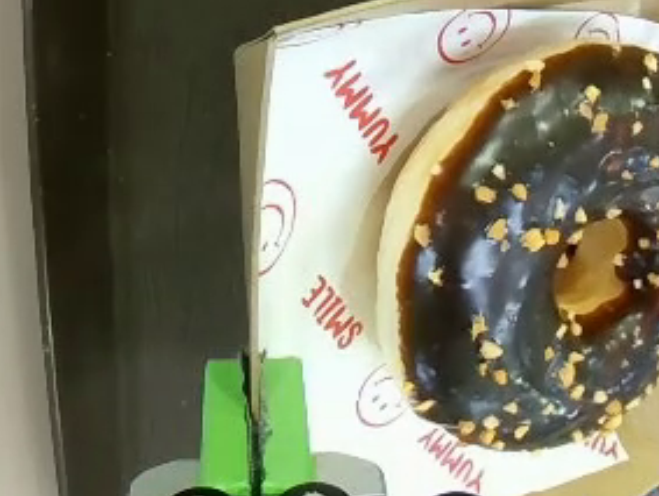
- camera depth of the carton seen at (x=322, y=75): 143mm.
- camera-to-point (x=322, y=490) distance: 109mm.
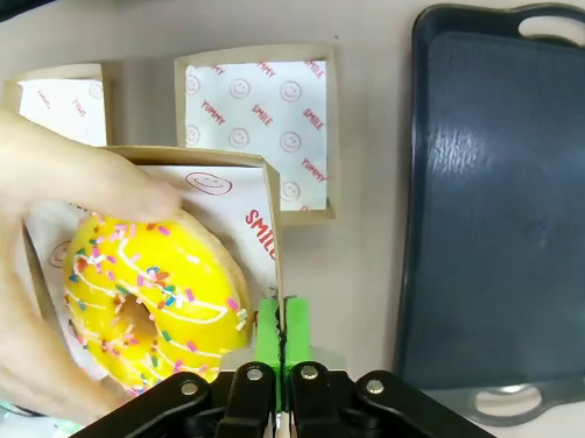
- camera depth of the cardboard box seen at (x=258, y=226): 154mm.
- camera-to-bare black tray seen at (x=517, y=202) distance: 351mm.
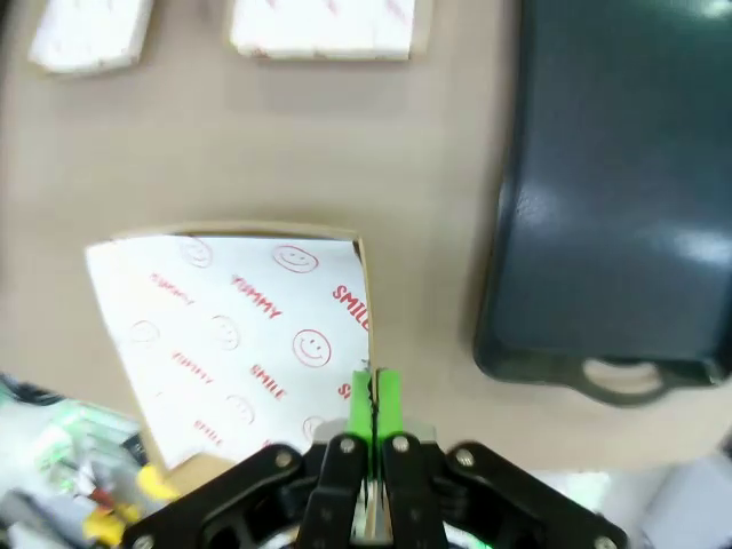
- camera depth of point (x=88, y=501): 510mm.
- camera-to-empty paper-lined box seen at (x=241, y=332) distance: 159mm.
